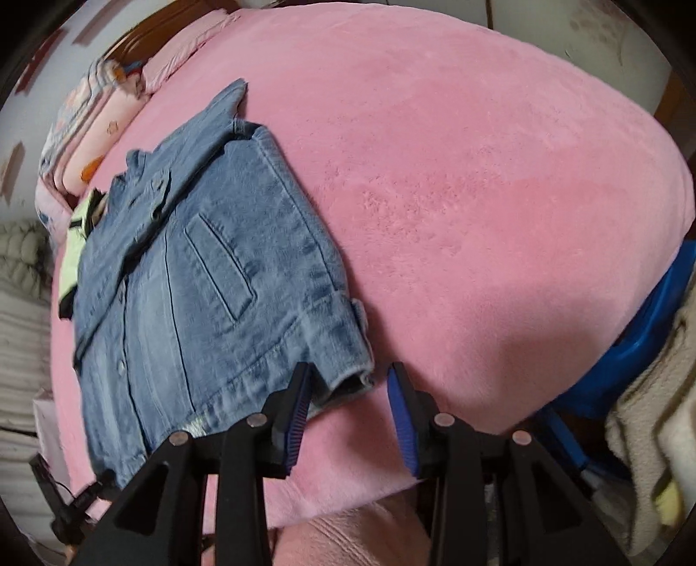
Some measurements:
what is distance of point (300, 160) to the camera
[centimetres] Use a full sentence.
In camera coordinates, point (300, 160) has a depth of 18.6 centimetres.
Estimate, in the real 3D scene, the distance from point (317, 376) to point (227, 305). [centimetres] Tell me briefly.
Straight-line distance, point (317, 376) to point (227, 305): 8.9 centimetres.
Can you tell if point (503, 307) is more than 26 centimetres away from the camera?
No
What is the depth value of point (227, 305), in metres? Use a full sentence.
From the lens, point (227, 305) is about 0.172 metres away.
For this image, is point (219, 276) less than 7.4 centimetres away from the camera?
No
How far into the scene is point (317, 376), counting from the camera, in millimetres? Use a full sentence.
The camera sees point (317, 376) at a depth of 127 millimetres.
